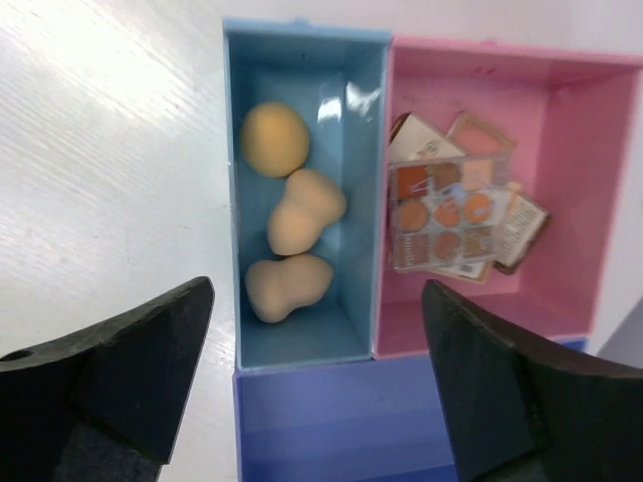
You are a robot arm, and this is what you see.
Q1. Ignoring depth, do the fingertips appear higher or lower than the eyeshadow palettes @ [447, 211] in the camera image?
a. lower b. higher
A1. a

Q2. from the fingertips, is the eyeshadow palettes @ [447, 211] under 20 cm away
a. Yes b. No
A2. a

